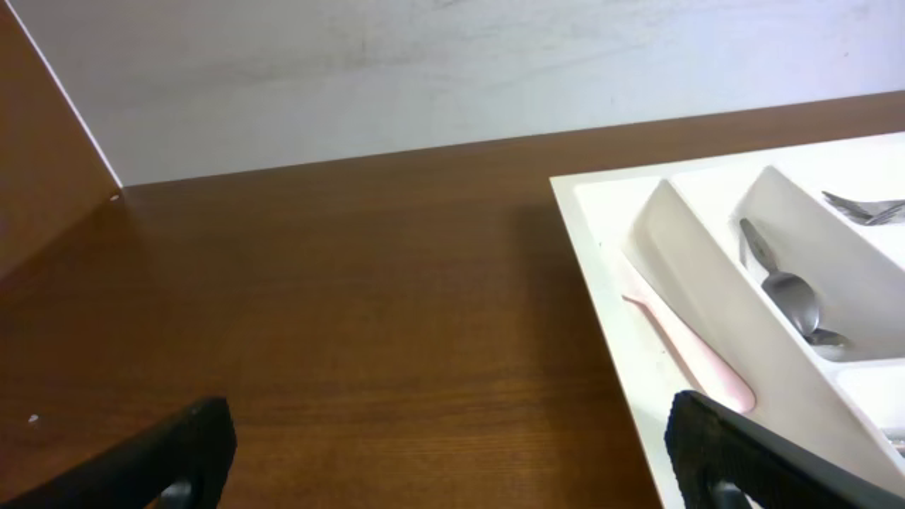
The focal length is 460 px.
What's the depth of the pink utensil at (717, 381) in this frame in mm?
270 mm.

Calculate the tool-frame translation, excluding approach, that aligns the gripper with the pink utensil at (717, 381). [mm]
Right: 157 mm and down: 113 mm.

